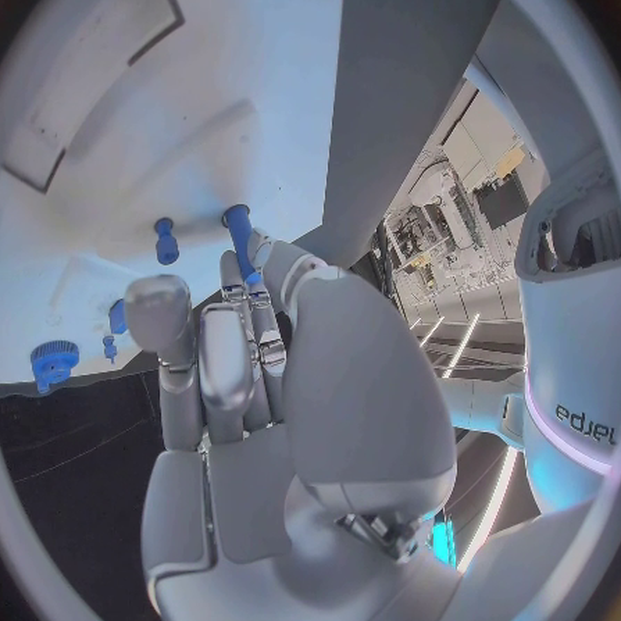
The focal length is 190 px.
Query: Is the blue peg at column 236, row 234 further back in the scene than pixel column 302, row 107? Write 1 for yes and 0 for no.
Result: 1
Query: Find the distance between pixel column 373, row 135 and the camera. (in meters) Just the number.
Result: 0.133
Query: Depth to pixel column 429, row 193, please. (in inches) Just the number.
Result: 79.4
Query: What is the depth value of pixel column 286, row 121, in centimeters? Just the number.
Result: 8.7
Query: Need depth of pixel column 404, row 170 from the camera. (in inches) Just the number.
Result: 8.7
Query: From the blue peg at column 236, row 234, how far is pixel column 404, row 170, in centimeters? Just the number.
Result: 24.5
